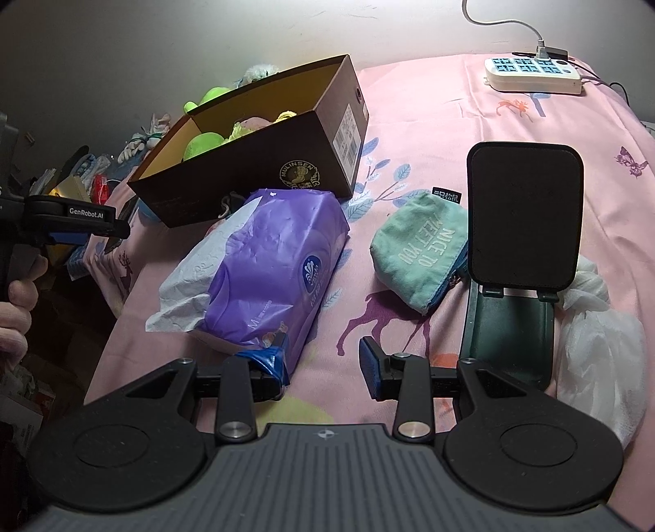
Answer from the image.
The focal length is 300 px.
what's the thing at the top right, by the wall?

It's a white power strip with a cable plugged in.

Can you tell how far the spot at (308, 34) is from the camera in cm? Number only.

53.0

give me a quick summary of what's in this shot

A gripper faces a pink bedspread holding an open dark box, a purple and white plastic pack, a teal pouch, a black stand, a white plastic bag and a power strip, with another gripper partly visible at the left edge.

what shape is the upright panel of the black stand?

rectangle with rounded corners

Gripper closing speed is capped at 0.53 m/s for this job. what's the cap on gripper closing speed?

0.53 m/s

